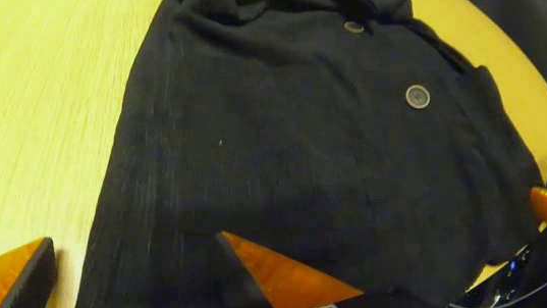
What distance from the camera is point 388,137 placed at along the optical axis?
22.2cm

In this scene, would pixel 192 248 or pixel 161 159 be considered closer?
pixel 192 248

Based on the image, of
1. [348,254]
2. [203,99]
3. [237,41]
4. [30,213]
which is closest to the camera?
[30,213]

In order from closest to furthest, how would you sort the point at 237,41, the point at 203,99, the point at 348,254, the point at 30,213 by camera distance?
1. the point at 30,213
2. the point at 348,254
3. the point at 203,99
4. the point at 237,41

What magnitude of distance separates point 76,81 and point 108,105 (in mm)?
37

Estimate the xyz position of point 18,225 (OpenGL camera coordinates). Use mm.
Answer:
(-115, -45, -116)

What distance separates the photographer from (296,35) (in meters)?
0.281

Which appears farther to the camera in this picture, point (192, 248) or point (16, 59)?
point (16, 59)

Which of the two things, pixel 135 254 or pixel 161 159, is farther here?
pixel 161 159

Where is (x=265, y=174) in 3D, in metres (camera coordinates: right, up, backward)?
(-0.004, -0.013, -0.179)

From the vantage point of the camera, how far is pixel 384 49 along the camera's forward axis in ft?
0.961

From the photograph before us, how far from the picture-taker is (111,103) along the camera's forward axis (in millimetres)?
180

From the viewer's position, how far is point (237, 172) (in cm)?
17.6

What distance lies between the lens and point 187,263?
13.5cm

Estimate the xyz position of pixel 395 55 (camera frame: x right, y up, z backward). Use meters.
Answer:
(0.128, 0.096, -0.289)

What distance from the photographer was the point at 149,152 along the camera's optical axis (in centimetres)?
16.6

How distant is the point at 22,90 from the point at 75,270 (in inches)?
5.74

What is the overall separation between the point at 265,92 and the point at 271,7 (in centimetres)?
14.0

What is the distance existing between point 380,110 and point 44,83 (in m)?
0.246

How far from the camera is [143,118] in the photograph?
0.588 ft

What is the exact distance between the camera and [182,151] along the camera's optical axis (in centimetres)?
17.5

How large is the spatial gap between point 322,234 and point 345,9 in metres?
0.268

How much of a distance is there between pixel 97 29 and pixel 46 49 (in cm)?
5.2
